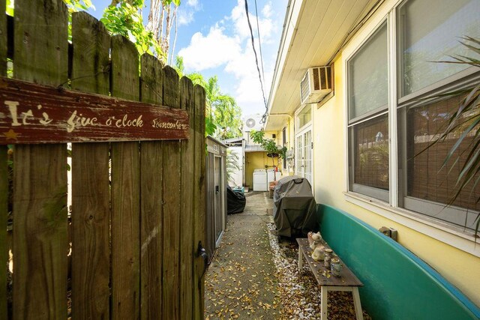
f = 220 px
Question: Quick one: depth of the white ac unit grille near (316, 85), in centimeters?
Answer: About 295.3 centimeters.

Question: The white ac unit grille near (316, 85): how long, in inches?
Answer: Looks like 24.1 inches.

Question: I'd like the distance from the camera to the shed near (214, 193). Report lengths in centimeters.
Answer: Looks like 324.0 centimeters.

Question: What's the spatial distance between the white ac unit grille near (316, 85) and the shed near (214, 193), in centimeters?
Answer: The distance is about 209.3 centimeters.

